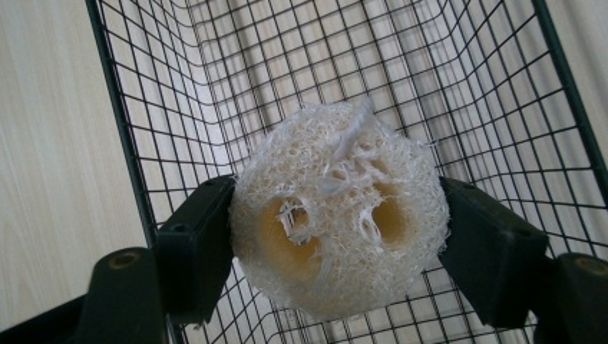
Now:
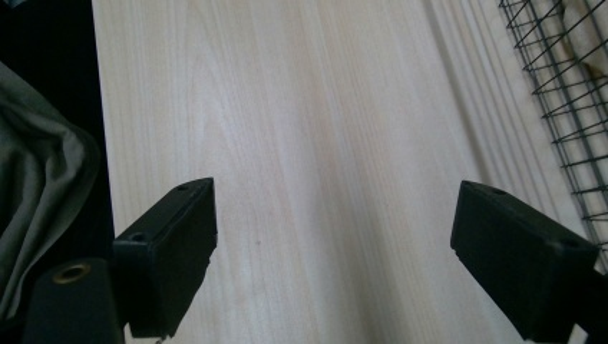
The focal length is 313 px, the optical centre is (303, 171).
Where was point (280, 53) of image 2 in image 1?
[70, 222]
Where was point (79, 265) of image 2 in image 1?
on the gripper
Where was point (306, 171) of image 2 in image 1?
hidden
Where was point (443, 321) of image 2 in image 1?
out of view
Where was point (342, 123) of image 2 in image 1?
hidden
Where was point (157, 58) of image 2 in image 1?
out of view
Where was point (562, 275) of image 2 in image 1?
on the gripper
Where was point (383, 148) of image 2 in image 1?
hidden
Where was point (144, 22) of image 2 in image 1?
out of view
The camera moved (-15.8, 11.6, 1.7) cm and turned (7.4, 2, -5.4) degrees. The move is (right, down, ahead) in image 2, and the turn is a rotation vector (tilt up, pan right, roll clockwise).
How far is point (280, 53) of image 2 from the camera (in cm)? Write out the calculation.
Same point in image 1: (70, 222)
Lens distortion: small
Without the rotation = (70, 222) rotated by (-7.4, -2, 5.4) degrees = (40, 242)
Disparity in x = 40 - 280 = -240 px
Pixels from centre = 40 - 303 = -263 px
Depth = (focal length × move right - pixels from centre × move ahead) / disparity = (313 × (-15.8) - (-263) × 1.7) / (-240) = (-4945.4 - (-447.1)) / (-240) = -4498.3 / (-240) = 18.7 cm
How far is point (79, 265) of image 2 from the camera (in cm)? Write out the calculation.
Same point in image 1: it moves with the camera, so can't triangulate
Depth by eye ≈ 6.2 cm
